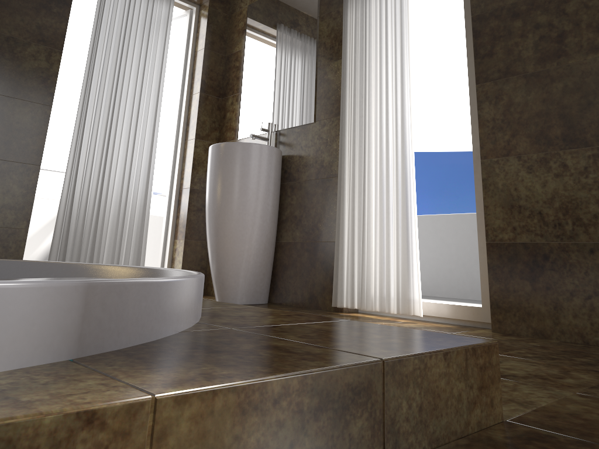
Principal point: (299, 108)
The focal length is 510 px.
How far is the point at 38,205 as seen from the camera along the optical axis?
513 centimetres

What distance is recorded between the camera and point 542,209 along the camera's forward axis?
203 centimetres

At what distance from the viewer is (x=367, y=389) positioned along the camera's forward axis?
64cm

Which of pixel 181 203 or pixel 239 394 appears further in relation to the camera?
pixel 181 203

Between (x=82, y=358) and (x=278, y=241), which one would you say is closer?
(x=82, y=358)

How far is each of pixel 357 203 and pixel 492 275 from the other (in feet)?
2.58

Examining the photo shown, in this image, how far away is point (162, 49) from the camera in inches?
140

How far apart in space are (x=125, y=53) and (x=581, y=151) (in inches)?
106

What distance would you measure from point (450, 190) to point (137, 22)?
571 inches

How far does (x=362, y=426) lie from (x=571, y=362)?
3.71 ft

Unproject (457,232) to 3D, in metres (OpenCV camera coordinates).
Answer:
(1.57, 1.24, 5.01)

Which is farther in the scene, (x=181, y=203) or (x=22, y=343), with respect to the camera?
(x=181, y=203)

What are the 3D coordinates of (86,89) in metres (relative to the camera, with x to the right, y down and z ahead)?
(-1.33, -0.12, 3.16)

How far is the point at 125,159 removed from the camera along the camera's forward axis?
322 centimetres

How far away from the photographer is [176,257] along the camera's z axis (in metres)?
3.48

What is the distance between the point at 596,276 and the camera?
1842mm

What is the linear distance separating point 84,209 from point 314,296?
4.70 feet

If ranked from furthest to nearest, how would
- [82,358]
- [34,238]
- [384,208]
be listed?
[34,238] > [384,208] > [82,358]

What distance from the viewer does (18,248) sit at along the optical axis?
2755 mm

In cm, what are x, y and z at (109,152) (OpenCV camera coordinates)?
(-119, 28, 317)

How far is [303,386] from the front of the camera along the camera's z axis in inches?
22.3

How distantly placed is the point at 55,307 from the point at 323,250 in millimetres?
2346

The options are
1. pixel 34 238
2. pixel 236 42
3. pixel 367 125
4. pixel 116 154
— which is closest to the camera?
pixel 367 125
